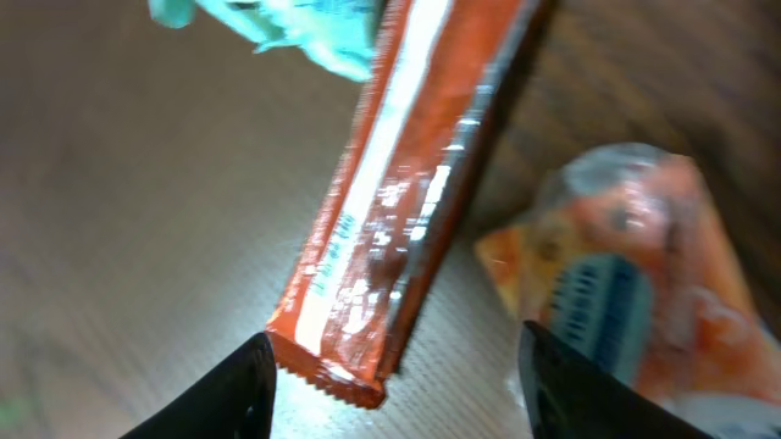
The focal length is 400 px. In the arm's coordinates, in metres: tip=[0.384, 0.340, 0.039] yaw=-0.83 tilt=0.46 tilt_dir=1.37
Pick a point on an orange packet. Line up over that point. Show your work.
Orange packet: pixel (343, 318)
Where the gripper would land: (416, 320)
Error right in the image ≈ -0.022 m
Error up in the image ≈ 0.001 m
Image right, in the arm's axes = (cos(yaw), sin(yaw)) = (cos(-0.83), sin(-0.83)) = (0.675, -0.738)
Image up, in the arm's axes = (-sin(yaw), cos(yaw)) = (0.738, 0.675)
Move = error right · image right + error up · image up = -0.022 · (0.675, -0.738) + 0.001 · (0.738, 0.675) = (-0.014, 0.017) m
Goal = tip + move = (0.384, 0.340) + (-0.014, 0.017) = (0.370, 0.357) m
Distance to move = √((-0.014)² + 0.017²) = 0.022 m
Lined up already (within 0.02 m)? 0.022 ≥ 0.02, so no
